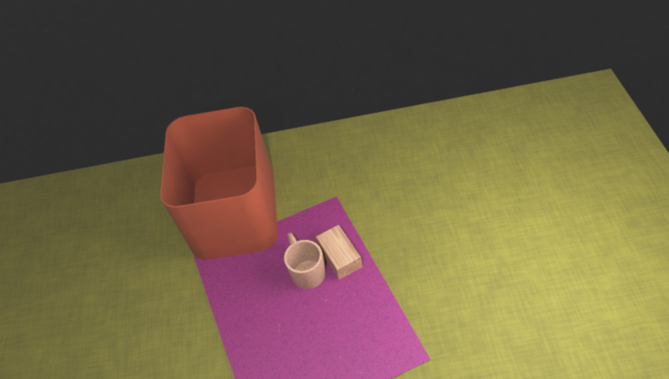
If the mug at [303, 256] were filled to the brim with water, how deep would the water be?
6.4 centimetres
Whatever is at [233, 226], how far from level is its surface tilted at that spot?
90°
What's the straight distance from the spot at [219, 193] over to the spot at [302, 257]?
26.7 centimetres
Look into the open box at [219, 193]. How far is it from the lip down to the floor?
17.9 centimetres
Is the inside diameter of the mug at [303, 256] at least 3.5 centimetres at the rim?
yes
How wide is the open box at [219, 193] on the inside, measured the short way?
17.5 centimetres
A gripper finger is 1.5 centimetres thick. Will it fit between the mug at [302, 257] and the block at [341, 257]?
no
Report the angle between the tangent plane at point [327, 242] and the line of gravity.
90°
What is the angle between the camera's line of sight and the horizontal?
52°
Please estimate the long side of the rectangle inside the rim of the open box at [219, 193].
22.6 centimetres
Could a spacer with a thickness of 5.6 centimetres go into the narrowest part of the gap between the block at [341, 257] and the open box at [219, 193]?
yes
